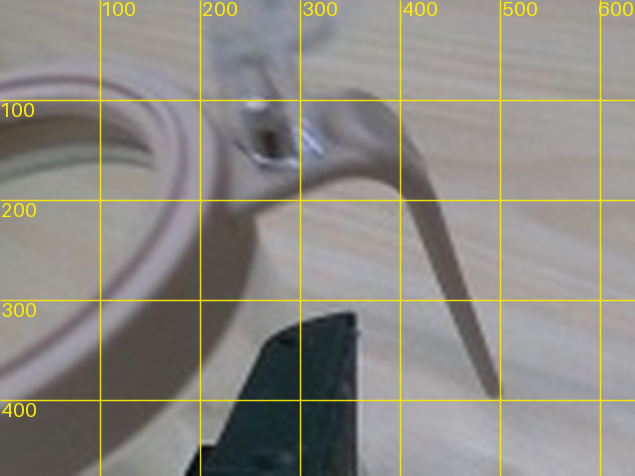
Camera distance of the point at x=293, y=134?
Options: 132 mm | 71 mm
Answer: 132 mm
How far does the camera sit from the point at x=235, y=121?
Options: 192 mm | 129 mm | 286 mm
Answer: 129 mm
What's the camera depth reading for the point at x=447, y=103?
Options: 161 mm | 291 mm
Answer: 291 mm
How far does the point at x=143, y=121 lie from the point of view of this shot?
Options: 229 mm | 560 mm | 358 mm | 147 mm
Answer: 147 mm
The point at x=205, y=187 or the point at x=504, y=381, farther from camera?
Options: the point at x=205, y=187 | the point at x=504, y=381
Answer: the point at x=504, y=381
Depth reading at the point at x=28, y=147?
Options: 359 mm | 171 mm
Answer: 171 mm
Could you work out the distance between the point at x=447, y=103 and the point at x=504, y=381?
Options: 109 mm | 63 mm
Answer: 109 mm
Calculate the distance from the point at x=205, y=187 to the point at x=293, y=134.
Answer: 14 mm
